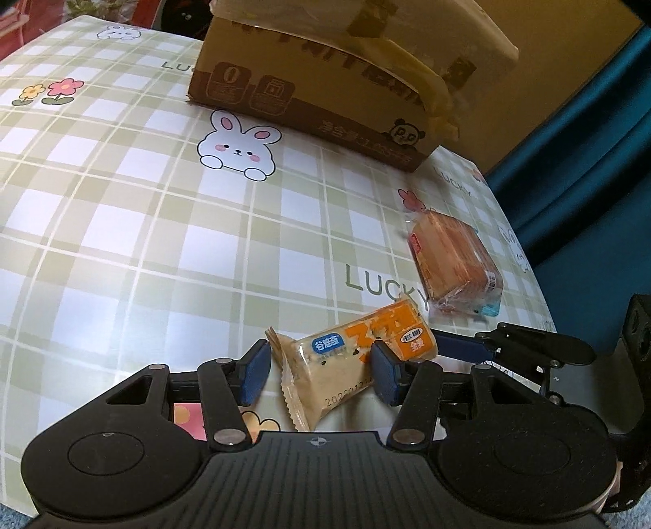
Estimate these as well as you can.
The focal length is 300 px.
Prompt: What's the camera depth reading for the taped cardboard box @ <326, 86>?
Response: around 0.243 m

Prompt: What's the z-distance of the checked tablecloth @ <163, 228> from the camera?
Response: around 0.172 m

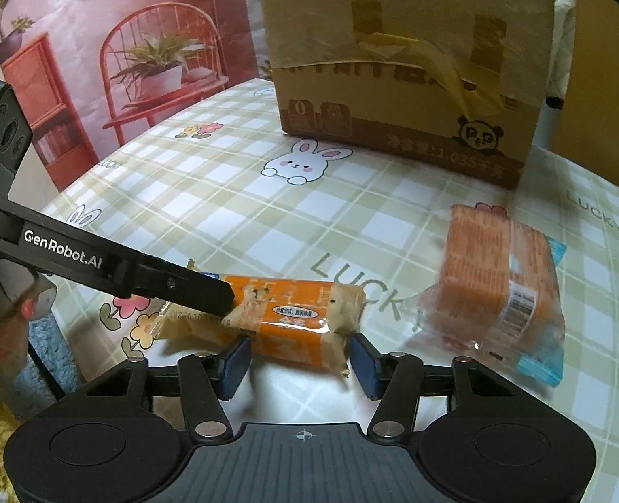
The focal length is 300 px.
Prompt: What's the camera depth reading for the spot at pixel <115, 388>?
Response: around 0.067 m

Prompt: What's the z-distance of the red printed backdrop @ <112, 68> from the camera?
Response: around 0.703 m

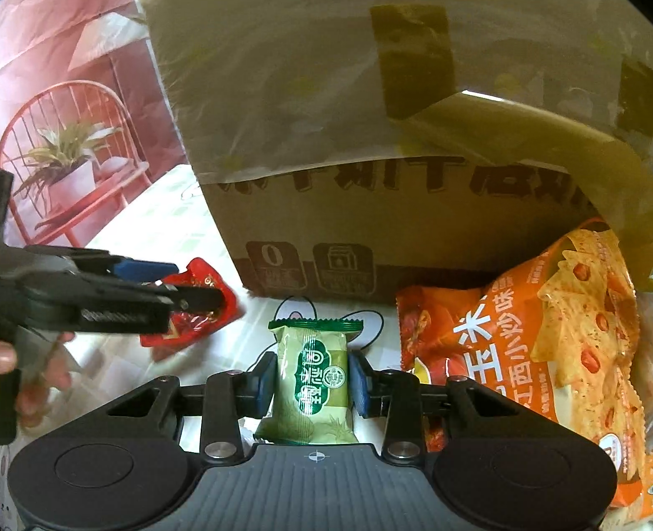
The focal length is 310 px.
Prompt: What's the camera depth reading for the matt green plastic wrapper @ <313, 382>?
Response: around 0.117 m

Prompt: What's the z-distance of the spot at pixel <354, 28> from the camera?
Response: around 0.099 m

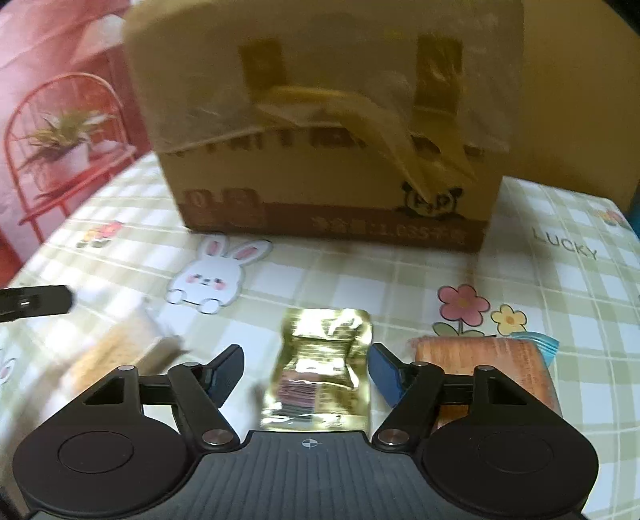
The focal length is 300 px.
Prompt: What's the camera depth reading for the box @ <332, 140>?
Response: around 0.195 m

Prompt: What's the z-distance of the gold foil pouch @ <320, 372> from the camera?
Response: around 0.181 m

